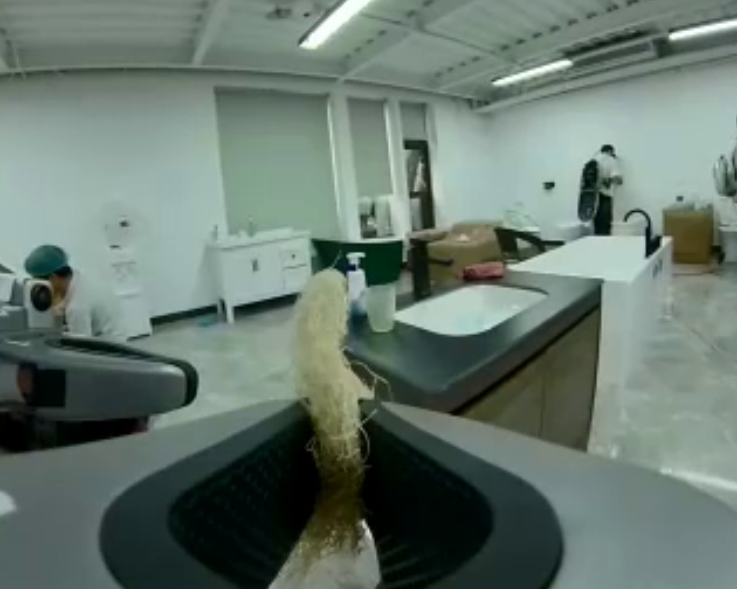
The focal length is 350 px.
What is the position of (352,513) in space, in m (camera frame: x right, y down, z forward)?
(-0.004, 0.067, 0.103)

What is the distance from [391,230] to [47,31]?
4.731 m

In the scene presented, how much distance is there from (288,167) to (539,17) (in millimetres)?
3389

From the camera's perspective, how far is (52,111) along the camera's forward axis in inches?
92.03

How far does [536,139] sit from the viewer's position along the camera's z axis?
496.2cm

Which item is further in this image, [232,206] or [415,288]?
[232,206]

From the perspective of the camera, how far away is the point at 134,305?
297.8cm

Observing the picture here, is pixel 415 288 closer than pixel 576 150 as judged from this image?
Yes

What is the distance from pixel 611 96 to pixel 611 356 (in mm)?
4246

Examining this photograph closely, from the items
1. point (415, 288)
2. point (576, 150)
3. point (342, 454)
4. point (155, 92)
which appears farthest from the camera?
point (576, 150)

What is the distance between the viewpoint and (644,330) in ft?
6.268

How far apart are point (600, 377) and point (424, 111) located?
469.6 cm

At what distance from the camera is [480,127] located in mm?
5357

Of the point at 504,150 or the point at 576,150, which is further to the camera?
the point at 504,150

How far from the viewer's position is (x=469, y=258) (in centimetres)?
392.7

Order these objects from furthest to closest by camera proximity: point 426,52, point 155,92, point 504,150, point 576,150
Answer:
point 504,150 → point 576,150 → point 426,52 → point 155,92

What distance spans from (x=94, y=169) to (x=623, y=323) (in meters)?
4.301

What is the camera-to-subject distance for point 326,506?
103 mm

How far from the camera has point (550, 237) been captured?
5.200 meters

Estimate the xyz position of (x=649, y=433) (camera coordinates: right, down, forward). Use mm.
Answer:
(1222, 656, 1344)

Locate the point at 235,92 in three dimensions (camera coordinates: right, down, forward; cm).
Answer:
(-153.4, -228.5, 344.4)

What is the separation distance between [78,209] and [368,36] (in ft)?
11.586

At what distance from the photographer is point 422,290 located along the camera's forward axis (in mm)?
1130
